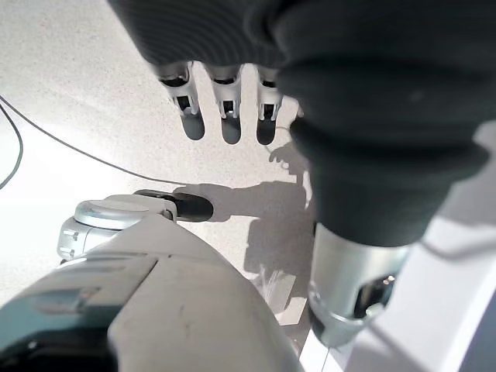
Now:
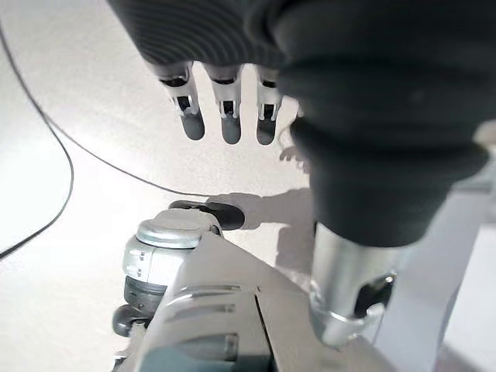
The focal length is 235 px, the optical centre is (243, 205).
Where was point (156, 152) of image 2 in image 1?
[119, 137]
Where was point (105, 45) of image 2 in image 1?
[64, 21]
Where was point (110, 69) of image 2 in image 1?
[70, 47]
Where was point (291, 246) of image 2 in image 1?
[261, 239]
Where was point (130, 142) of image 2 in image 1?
[90, 125]
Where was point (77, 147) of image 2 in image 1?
[30, 128]
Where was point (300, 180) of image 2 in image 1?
[271, 173]
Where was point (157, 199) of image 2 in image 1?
[119, 187]
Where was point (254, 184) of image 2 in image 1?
[224, 175]
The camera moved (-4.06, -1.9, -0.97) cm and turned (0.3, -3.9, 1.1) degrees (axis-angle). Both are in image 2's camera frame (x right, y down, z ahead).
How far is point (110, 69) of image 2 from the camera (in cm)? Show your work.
Same point in image 1: (70, 47)
Lens distortion: small
Without the rotation = (70, 47) rotated by (-0.3, 3.9, -1.1) degrees = (91, 59)
Parallax in x = 91 - 110 = -19 px
Pixels from centre = 91 - 243 = -152 px
Depth = (focal length * move right - pixels from centre * move ahead) / parallax = (235 * (-4.06) - (-152) * (-0.97)) / (-19) = (-954.1 - 147.44) / (-19) = -1101.54 / (-19) = 58.0 cm
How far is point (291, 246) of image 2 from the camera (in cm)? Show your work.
Same point in image 1: (261, 239)
Lens distortion: small
Without the rotation = (261, 239) rotated by (-0.3, 3.9, -1.1) degrees = (278, 240)
Parallax in x = 278 - 291 = -13 px
Pixels from centre = 278 - 243 = 35 px
Depth = (focal length * move right - pixels from centre * move ahead) / parallax = (235 * (-4.06) - 35 * (-0.97)) / (-13) = (-954.1 - (-33.95)) / (-13) = -920.15 / (-13) = 70.8 cm
